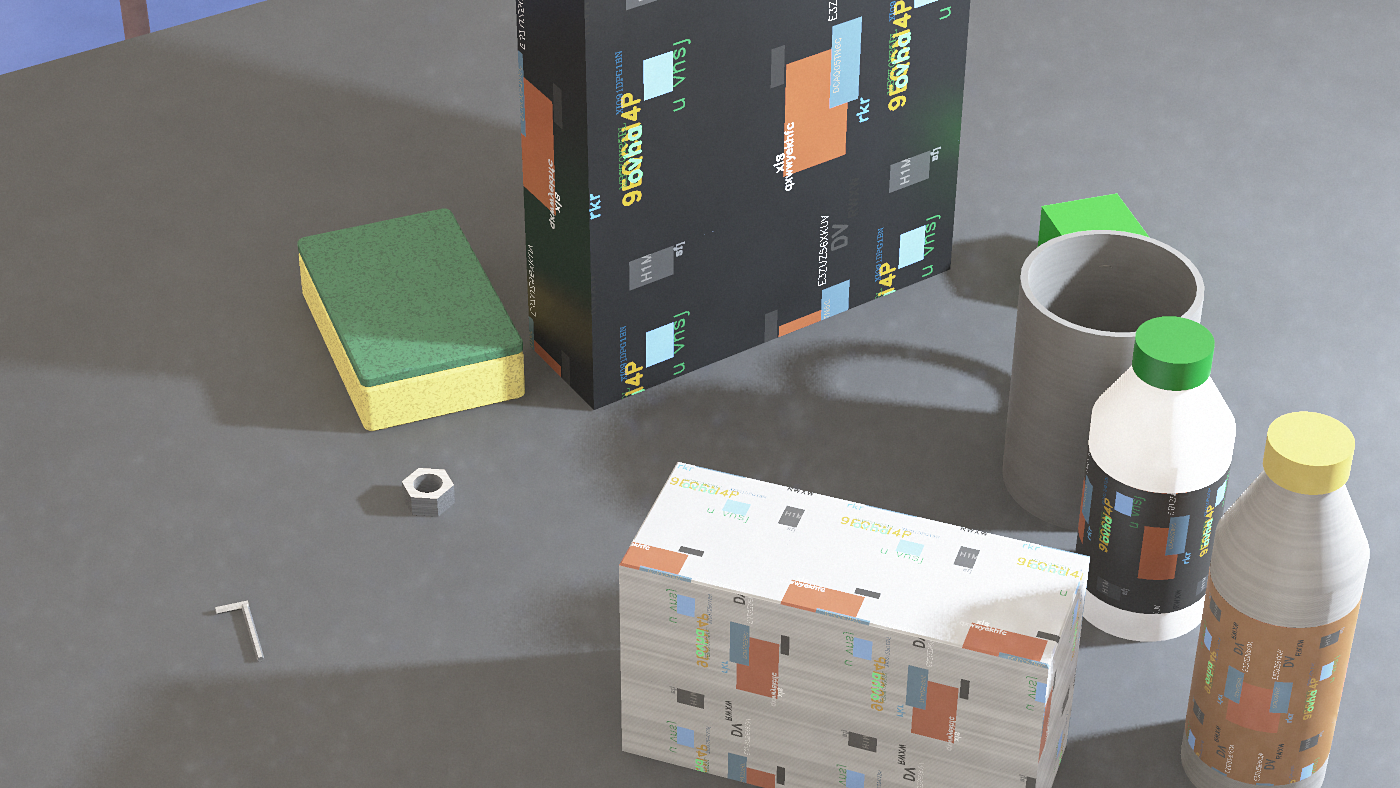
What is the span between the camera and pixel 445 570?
1.145 meters

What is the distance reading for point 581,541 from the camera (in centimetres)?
116.0

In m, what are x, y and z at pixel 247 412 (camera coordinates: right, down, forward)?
(-0.200, 0.008, 1.227)

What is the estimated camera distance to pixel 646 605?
101.2cm

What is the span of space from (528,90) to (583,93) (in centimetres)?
5.1

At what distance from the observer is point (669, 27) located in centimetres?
113.3

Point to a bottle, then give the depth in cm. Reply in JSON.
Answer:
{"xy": [1278, 616], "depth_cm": 98.0}

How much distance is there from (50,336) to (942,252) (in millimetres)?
414

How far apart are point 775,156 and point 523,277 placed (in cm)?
16.1

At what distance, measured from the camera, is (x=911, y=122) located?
4.084 ft

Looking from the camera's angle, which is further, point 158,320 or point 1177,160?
point 1177,160

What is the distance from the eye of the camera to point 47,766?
1056 mm

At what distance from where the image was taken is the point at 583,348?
3.987 feet

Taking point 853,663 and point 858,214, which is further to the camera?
point 858,214

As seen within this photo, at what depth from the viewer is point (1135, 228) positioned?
50.25 inches

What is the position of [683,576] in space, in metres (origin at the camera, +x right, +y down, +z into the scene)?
(-0.006, 0.066, 0.999)

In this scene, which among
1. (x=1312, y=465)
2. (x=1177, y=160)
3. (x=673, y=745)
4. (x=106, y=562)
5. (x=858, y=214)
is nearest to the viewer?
(x=1312, y=465)

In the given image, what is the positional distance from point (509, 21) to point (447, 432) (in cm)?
35.2
